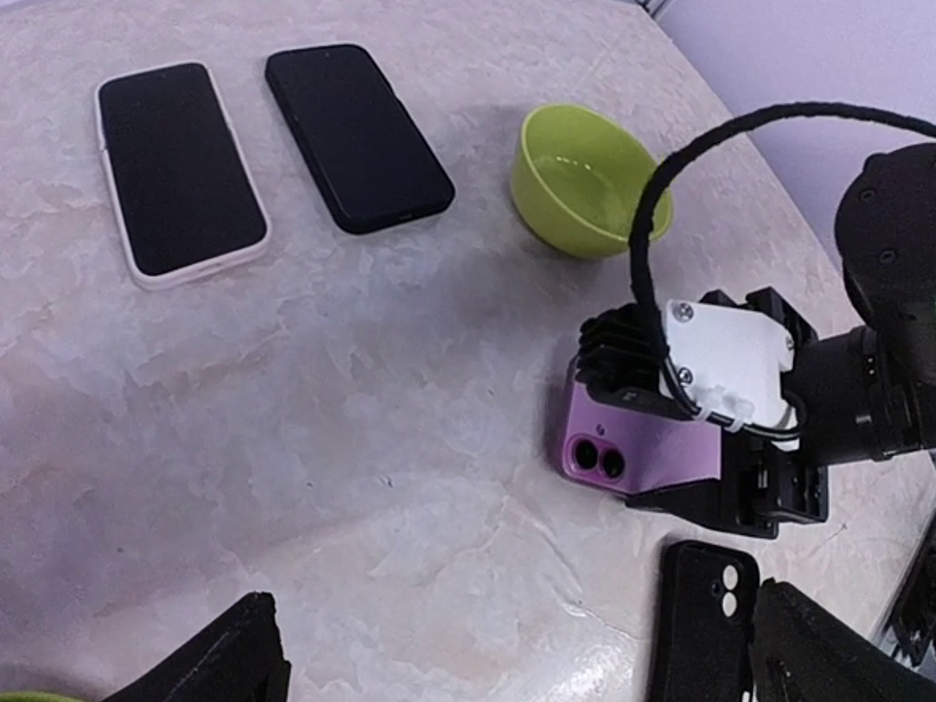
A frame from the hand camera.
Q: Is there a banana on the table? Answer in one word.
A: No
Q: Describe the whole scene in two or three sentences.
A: Several phones lie on a pale, marbled surface, two of them with their dark screens facing up, near a yellow-green bowl. On the right, a black robotic gripper with a white panel and a cable is at a pink-purple phone. Another phone in a black case lies face down near the bottom, and dark gripper fingers show at the lower edge.
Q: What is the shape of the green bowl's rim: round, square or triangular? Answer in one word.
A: Round
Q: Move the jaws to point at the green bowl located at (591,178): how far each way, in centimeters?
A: right: 5.8 cm, up: 2.7 cm
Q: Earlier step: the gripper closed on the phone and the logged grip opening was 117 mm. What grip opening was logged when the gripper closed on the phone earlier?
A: 117 mm
